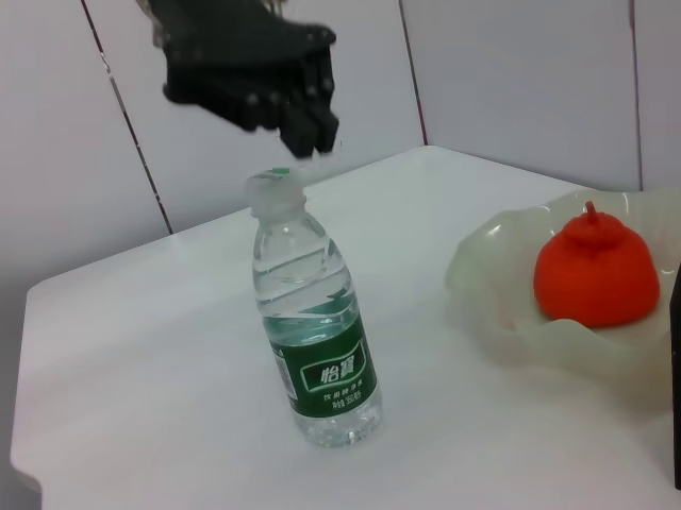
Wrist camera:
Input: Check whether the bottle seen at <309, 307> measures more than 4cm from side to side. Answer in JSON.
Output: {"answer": true}
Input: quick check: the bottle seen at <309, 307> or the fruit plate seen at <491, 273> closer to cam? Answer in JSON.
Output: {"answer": "bottle"}
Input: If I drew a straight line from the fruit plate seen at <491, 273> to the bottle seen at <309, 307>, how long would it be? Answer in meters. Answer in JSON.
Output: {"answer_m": 0.20}
